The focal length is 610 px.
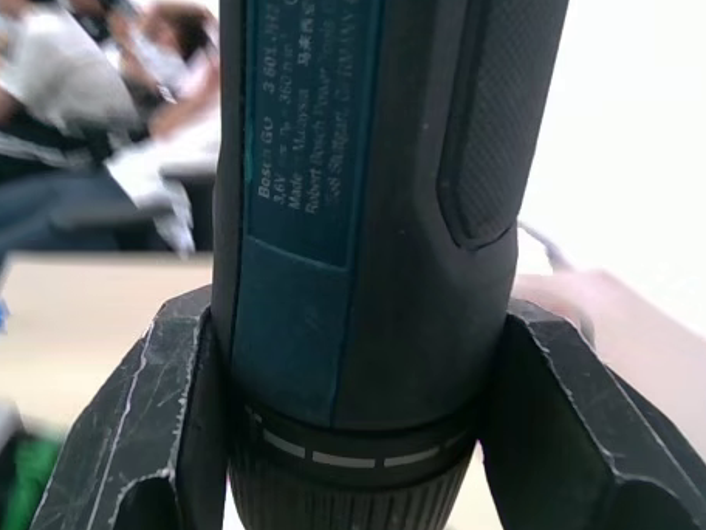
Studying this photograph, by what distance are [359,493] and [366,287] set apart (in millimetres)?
30

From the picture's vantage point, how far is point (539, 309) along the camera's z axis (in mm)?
82

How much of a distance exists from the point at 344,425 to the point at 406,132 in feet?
0.114

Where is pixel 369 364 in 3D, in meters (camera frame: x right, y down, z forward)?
(0.002, 0.011, 0.067)

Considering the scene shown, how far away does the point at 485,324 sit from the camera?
0.072m

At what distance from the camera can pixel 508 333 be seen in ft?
0.266

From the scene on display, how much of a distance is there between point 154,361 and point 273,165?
27 mm

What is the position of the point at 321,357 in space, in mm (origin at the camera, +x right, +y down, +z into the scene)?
(-3, 10, 67)

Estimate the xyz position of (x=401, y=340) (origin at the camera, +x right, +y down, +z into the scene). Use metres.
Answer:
(0.005, 0.008, 0.066)

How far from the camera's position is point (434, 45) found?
0.178 feet

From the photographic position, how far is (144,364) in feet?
0.224

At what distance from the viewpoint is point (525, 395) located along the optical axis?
2.95 inches

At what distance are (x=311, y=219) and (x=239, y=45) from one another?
1.8 cm

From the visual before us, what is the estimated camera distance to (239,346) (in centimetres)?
7.2

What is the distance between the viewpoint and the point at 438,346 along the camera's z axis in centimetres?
6.9

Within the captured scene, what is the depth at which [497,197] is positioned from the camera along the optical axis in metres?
0.064

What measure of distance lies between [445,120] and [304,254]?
0.019 metres

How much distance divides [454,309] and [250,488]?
0.042m
